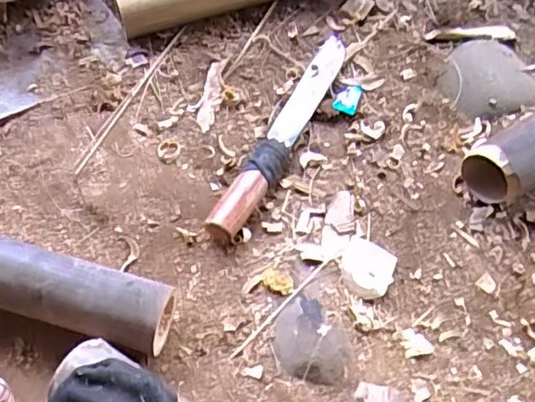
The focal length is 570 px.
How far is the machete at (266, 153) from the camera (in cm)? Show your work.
Edge pixels: (344, 47), (215, 242)
Physical span ≈ 28.3 cm
Span in the image = √((344 - 215)² + (242 - 47)²) = 234 px
Distance = focal length · physical span / span in the image = 570 · 28.3 / 234 = 68.9 cm
